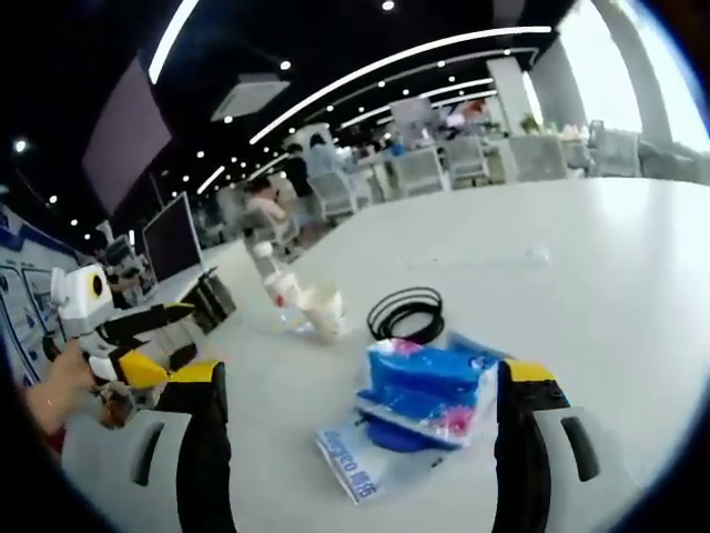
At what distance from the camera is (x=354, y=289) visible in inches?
19.64

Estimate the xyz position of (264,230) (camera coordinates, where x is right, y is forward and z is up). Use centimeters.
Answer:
(-114.0, 265.7, 38.2)

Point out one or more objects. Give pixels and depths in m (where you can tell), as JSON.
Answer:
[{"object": "cable", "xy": [406, 313]}, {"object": "blue packet", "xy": [427, 405], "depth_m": 0.187}, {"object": "bottle", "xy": [277, 291], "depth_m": 0.382}]

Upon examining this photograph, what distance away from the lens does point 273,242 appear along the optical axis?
2694 mm

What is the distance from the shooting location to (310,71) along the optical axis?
280.7 cm

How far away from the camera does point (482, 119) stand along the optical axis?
13.645ft

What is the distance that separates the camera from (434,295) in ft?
1.264

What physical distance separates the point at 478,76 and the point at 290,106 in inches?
175.09

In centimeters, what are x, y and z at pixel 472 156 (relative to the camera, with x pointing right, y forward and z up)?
(135.6, 240.9, 128.1)

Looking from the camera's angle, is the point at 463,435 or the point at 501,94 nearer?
the point at 463,435

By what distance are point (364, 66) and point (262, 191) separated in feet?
9.023

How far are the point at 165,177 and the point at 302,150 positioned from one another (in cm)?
316.7

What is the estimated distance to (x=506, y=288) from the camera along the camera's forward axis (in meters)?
0.323

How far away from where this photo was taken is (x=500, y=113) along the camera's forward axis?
3846mm

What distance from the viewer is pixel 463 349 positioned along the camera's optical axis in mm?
242

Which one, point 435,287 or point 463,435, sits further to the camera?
point 435,287

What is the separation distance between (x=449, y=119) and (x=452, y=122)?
0.097m

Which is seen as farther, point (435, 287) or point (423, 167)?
point (423, 167)
